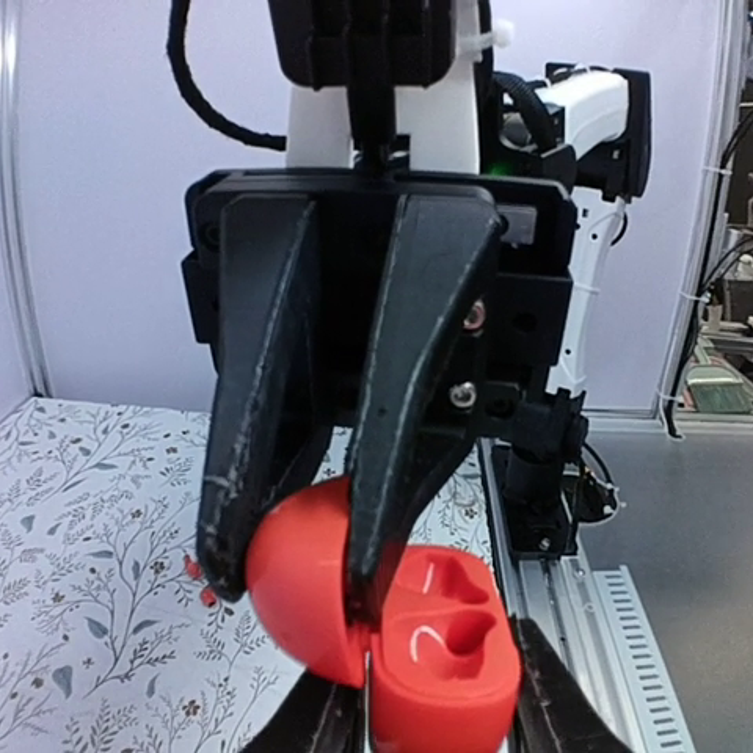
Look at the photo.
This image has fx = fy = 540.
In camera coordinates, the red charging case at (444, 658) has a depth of 0.07 m.
